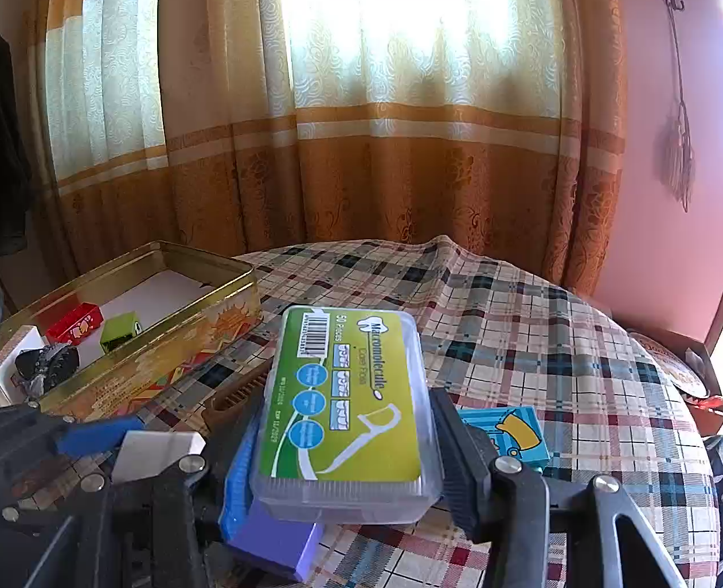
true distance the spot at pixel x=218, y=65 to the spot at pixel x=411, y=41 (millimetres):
416
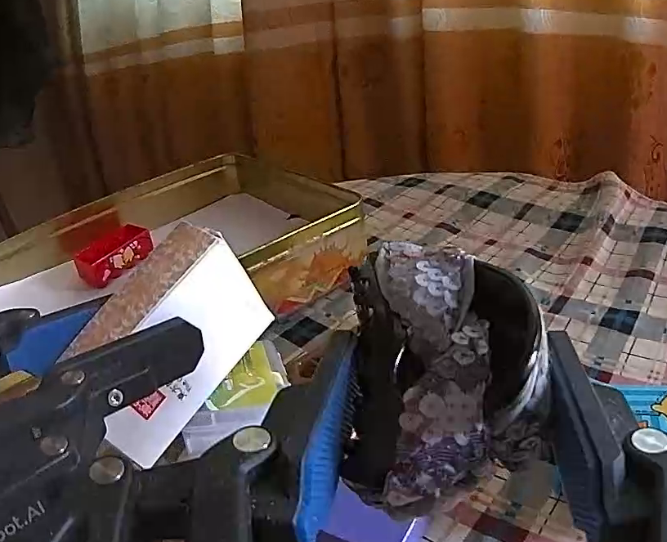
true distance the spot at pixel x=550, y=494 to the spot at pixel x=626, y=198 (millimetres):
290
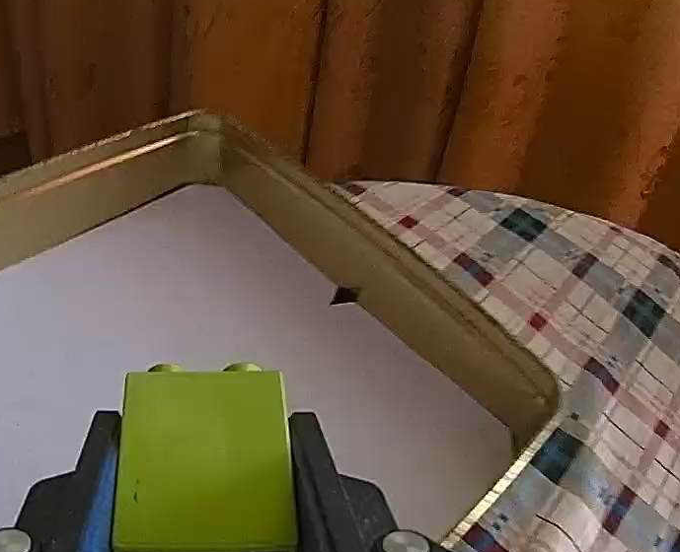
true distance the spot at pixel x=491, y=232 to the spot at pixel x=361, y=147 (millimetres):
448
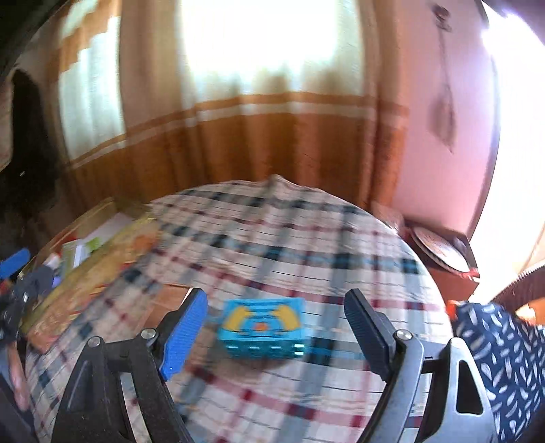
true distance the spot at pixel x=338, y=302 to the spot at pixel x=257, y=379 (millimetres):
101
